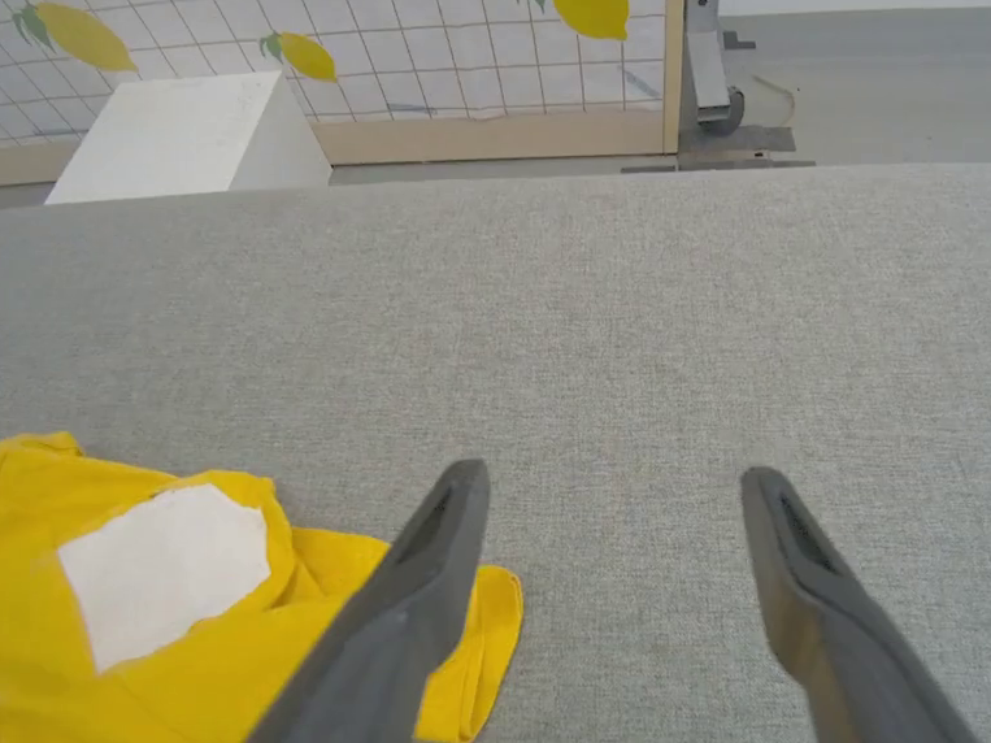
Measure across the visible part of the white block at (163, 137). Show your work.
True span ≈ 25.7 cm
Edges: (82, 143), (310, 127)
Span in pixels = sqrt((310 - 82)^2 + (143 - 127)^2) = 229 px
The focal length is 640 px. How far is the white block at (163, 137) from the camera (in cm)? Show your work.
Depth = focal length * true span / span in pixels = 640 * 25.7 / 229 = 71.8 cm
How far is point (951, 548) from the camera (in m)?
0.211
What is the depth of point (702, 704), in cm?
19.1
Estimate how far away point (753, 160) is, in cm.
83.6
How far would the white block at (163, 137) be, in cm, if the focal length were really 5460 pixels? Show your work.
Depth = focal length * true span / span in pixels = 5460 * 25.7 / 229 = 612.8 cm
